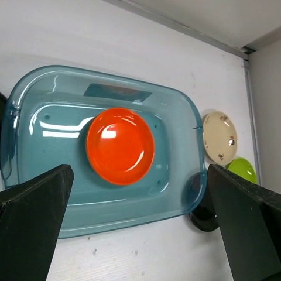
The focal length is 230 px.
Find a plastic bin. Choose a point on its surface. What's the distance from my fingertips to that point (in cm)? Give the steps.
Where the fingertips would meet: pixel (138, 168), depth ~ 14.9 cm
Plastic bin: pixel (190, 146), depth ~ 50.7 cm
Forward = object depth - fingertip depth = 50.7 - 14.9 = 35.8 cm
Right of the fingertips ~ 10.0 cm
Down from the fingertips ~ -0.9 cm
Straight-line distance = sqrt(forward**2 + right**2 + down**2) = sqrt(35.8**2 + 10.0**2 + (-0.9)**2) = 37.2 cm
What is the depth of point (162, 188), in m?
0.516
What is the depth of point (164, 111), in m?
0.521
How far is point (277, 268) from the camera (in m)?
0.074
